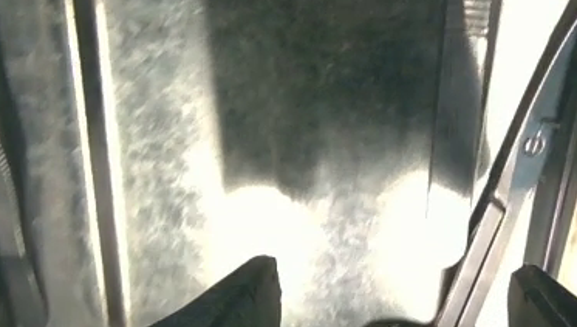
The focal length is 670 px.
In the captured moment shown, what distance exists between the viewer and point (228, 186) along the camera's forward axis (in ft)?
0.571

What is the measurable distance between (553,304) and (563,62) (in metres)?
0.069

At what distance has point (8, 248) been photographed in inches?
7.26

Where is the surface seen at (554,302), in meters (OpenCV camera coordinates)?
(0.045, 0.023, 0.106)

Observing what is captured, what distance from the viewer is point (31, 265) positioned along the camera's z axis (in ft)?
0.615

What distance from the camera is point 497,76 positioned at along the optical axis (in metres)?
0.155

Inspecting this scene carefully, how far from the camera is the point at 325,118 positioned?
16.3 cm

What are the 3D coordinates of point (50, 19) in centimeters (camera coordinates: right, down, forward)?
(-5.1, -3.1, 16.0)

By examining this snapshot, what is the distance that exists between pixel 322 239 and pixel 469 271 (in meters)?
0.041

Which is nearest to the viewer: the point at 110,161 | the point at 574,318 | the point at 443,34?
the point at 574,318

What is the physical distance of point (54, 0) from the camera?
0.158 meters

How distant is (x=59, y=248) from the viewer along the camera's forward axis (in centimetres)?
18.5

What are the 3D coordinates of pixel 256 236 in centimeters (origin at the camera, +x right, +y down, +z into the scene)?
(-0.8, 1.9, 17.9)

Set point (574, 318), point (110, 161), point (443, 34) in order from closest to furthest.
point (574, 318)
point (443, 34)
point (110, 161)

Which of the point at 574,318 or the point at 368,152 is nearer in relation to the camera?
the point at 574,318

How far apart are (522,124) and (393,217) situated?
41 millimetres

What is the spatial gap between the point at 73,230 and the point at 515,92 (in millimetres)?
117

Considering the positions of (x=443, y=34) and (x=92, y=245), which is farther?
(x=92, y=245)

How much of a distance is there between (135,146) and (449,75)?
0.078 metres

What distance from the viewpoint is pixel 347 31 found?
0.154m

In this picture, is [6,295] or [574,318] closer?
[574,318]

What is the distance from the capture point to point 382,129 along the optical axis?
0.163 m

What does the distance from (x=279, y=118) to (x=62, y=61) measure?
0.164ft
